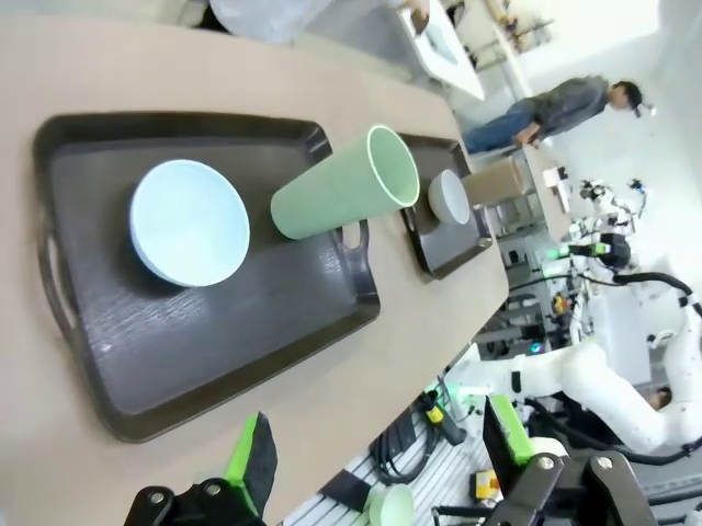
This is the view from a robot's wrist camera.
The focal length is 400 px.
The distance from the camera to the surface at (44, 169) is 27.1 centimeters.
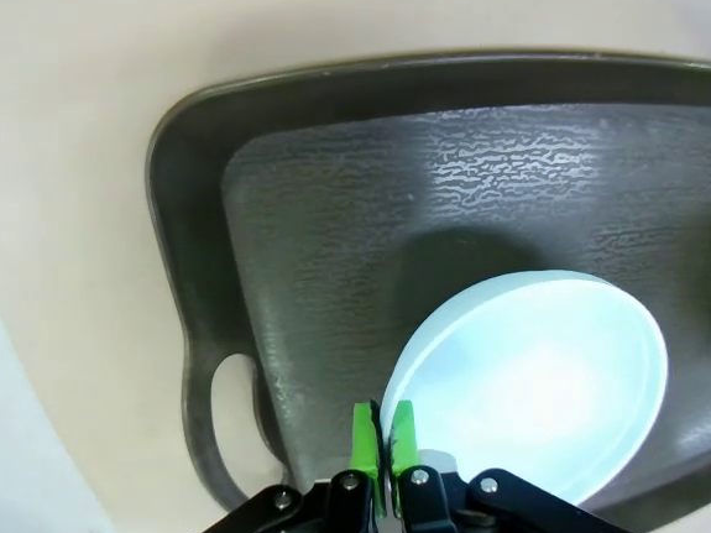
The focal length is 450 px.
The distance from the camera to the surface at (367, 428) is 12.4 centimeters.
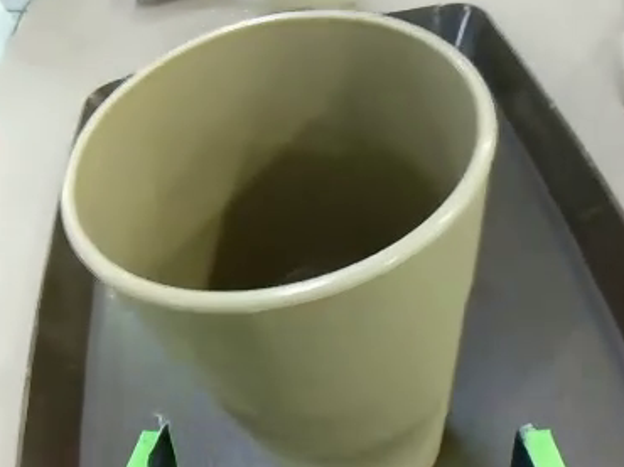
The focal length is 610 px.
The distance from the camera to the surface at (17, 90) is 50.5 centimeters.
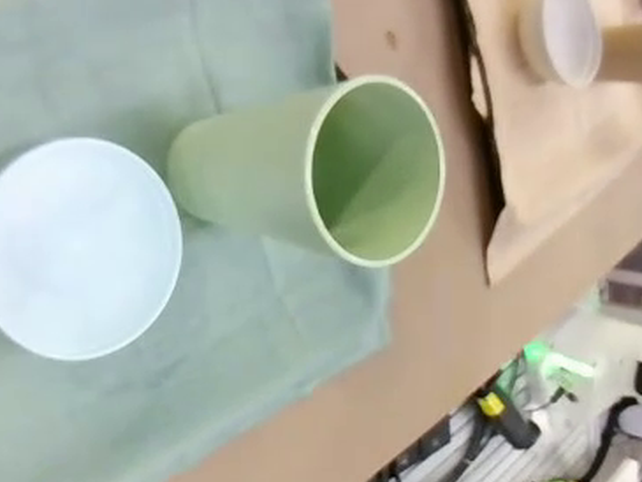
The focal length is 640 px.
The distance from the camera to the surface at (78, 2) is 33.5 centimeters.
